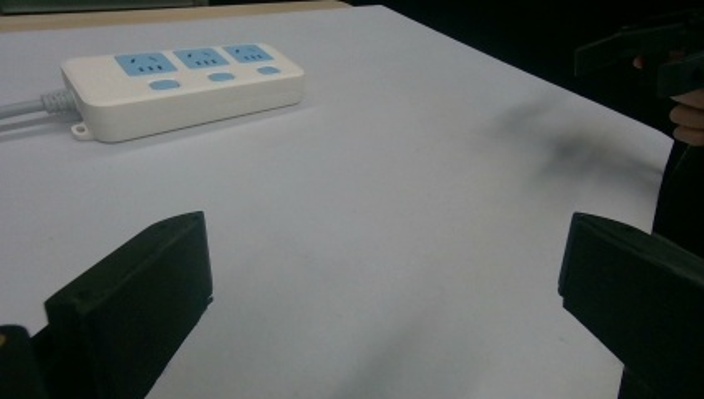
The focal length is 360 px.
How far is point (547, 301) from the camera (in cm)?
22.1
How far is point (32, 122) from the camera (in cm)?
23.7
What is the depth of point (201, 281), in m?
0.083
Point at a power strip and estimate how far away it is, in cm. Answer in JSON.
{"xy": [156, 92], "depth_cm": 24.3}
